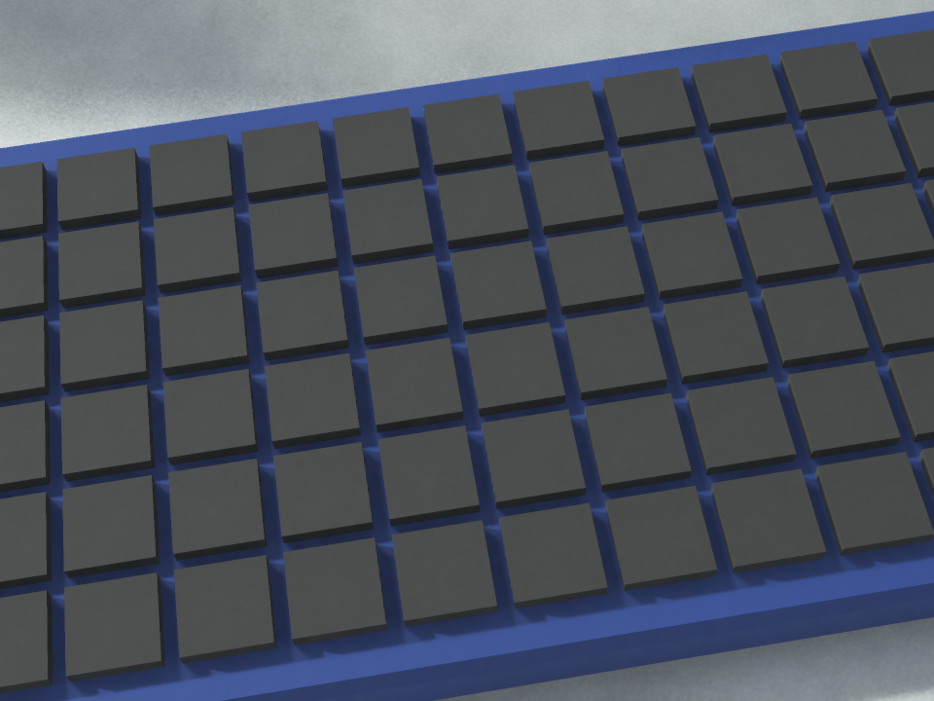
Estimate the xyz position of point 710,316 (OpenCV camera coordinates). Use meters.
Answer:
(0.046, -0.006, 0.280)

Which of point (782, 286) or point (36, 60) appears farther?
point (36, 60)

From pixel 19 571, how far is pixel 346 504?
0.189 feet

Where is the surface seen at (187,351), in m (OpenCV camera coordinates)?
(-0.053, 0.000, 0.280)

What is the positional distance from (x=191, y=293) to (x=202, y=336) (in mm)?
10

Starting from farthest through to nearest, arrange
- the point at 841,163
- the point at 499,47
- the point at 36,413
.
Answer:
1. the point at 499,47
2. the point at 841,163
3. the point at 36,413

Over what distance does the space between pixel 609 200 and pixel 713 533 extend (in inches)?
2.84

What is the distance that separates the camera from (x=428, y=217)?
11.73 inches

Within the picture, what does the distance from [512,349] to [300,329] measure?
4.0 cm

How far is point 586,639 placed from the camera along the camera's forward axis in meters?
0.251

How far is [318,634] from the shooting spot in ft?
0.822

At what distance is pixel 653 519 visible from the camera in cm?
25.9

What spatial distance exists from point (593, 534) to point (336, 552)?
45 millimetres

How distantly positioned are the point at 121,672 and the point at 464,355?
0.084 m

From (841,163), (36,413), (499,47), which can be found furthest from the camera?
(499,47)

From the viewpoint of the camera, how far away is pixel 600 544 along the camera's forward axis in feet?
0.853

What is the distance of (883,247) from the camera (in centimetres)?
28.6

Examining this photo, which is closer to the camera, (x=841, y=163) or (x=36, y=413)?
(x=36, y=413)

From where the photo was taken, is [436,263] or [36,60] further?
[36,60]

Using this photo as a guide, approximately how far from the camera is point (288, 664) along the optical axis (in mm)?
251

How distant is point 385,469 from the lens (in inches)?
10.47

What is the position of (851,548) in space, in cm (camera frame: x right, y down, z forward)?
(6.6, 3.4, 25.5)

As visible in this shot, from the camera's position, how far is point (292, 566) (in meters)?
0.257
